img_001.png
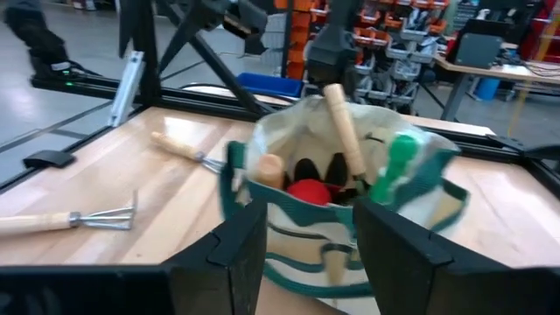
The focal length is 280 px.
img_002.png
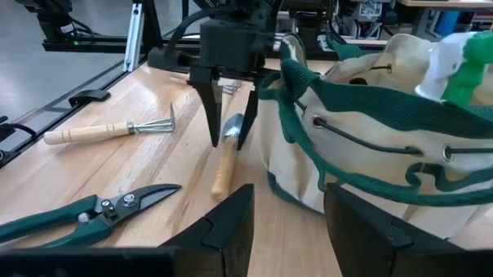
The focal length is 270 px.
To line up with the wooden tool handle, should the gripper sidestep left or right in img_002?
Left
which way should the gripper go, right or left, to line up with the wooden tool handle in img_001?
Left
